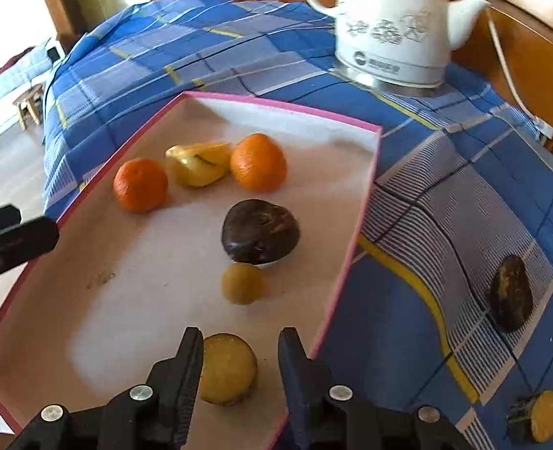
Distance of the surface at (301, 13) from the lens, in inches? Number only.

21.1

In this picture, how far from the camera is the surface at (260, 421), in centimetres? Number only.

12.6

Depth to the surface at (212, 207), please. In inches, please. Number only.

8.2

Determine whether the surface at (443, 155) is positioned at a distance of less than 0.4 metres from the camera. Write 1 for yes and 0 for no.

1

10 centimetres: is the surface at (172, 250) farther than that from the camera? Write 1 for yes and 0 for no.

1

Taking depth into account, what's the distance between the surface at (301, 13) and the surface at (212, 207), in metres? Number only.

0.567

